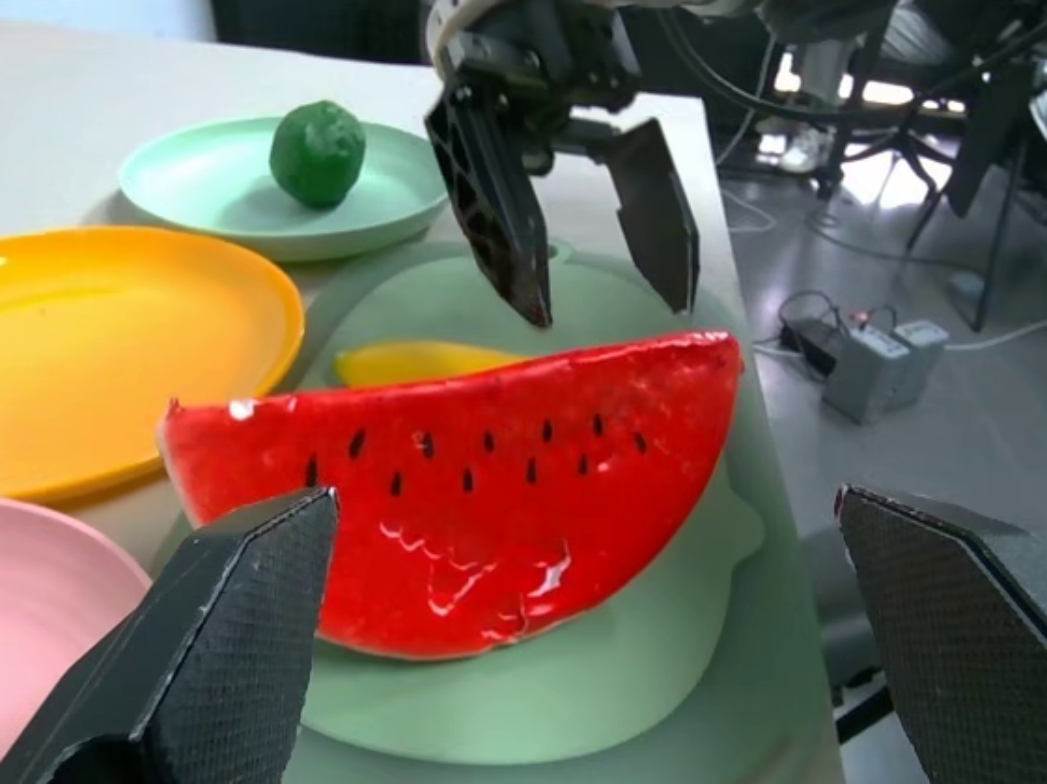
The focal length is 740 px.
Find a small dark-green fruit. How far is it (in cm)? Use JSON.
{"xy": [318, 155], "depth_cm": 40.7}
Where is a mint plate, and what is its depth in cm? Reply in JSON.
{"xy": [206, 182], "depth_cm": 44.8}
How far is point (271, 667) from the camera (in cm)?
7.8
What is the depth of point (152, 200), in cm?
40.3
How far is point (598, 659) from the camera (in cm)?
21.1
